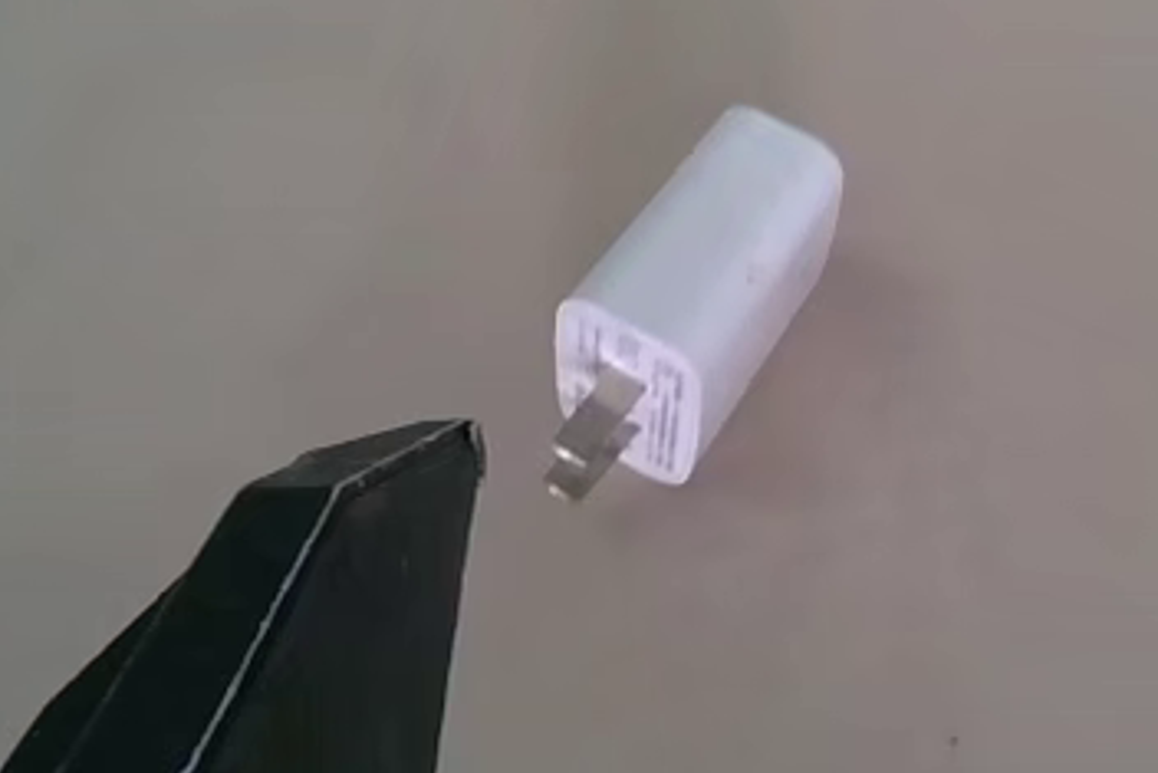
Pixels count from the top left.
The real width of the white charger at (692,297) is roughly one inch.
Measured along its longest side, the white charger at (692,297) is about three inches.
From the viewpoint of this photo, the white charger at (692,297) is seven inches away.
